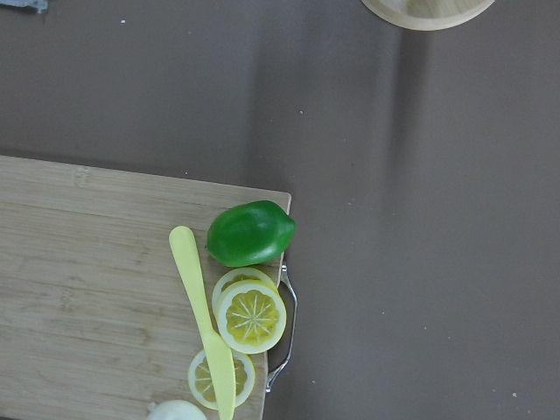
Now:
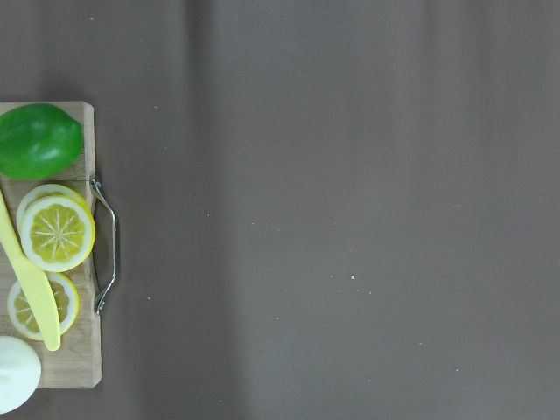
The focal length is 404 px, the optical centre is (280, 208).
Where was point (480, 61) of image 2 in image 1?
out of view
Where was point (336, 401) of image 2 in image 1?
out of view
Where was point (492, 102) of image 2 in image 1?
out of view
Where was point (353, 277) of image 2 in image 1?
out of view
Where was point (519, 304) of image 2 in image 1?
out of view
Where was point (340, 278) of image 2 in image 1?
out of view
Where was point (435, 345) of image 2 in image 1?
out of view
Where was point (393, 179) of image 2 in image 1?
out of view
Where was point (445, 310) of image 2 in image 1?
out of view
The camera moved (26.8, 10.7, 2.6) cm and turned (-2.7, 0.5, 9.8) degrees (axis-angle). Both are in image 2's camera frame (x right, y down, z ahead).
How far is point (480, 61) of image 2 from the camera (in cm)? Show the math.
Match in image 1: out of view, so can't triangulate
Estimated depth: about 34.2 cm
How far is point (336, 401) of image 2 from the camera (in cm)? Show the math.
Match in image 1: out of view, so can't triangulate
Estimated depth: about 35.7 cm
